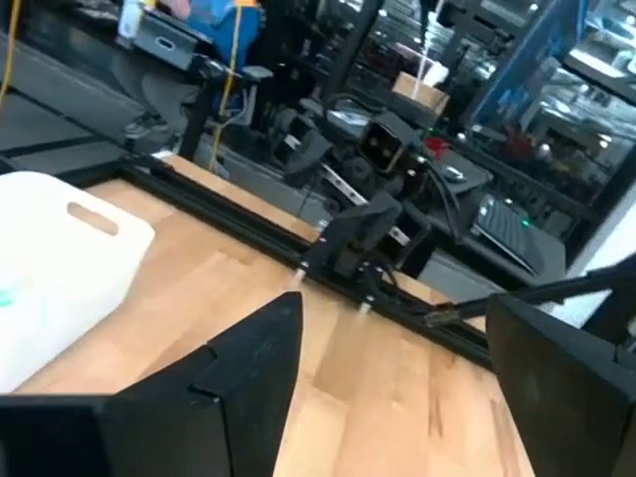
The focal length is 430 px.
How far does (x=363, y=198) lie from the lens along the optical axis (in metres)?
0.451

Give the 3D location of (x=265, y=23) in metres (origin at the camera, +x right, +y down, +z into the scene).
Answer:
(-0.301, -1.260, 2.548)

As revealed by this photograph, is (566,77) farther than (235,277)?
Yes

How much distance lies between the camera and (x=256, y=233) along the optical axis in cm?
66.6

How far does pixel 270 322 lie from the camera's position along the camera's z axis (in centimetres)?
8.8

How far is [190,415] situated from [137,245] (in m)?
0.407

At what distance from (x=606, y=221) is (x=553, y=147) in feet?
2.278

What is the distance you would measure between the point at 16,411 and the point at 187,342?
426 millimetres

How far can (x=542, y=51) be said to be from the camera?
3.181 feet

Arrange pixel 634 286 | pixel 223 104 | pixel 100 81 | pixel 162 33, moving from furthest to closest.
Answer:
pixel 100 81
pixel 223 104
pixel 162 33
pixel 634 286

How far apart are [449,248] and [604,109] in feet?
9.583

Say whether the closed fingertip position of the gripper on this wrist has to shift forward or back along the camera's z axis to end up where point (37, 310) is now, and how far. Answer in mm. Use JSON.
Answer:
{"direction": "forward", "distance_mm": 222}

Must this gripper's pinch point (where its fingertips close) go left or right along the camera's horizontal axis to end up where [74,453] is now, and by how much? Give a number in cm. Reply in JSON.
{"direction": "left", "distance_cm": 4.0}

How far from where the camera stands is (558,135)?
3.153 m

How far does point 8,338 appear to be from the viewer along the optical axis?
0.284 metres

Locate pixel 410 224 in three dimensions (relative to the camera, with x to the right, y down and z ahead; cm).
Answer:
(9.6, -1.4, 43.9)

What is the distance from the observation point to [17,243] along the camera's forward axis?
370 millimetres

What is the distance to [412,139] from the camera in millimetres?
443

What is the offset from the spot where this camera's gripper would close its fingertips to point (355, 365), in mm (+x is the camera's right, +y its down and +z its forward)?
(27, 134, 410)

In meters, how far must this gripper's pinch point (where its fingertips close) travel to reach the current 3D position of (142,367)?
0.349

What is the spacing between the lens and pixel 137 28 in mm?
1786

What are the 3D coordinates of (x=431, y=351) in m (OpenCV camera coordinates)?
(0.167, 0.166, 0.615)

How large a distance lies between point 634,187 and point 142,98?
330.3 centimetres

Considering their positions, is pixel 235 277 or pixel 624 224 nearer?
pixel 235 277

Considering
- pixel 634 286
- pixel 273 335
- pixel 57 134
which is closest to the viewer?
pixel 273 335

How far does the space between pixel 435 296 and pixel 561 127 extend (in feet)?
10.001

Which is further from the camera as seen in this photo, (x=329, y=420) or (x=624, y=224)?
(x=624, y=224)
